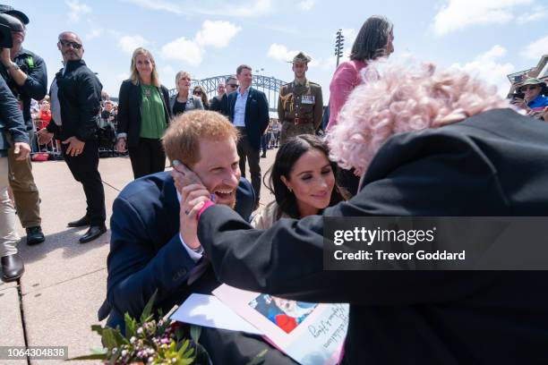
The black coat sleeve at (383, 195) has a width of 0.7 ft.
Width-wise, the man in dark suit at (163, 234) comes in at 1.5 ft.
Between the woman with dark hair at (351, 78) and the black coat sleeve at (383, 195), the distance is 5.3 ft.
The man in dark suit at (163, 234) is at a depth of 4.2 ft.
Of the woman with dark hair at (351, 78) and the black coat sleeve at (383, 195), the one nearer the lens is the black coat sleeve.
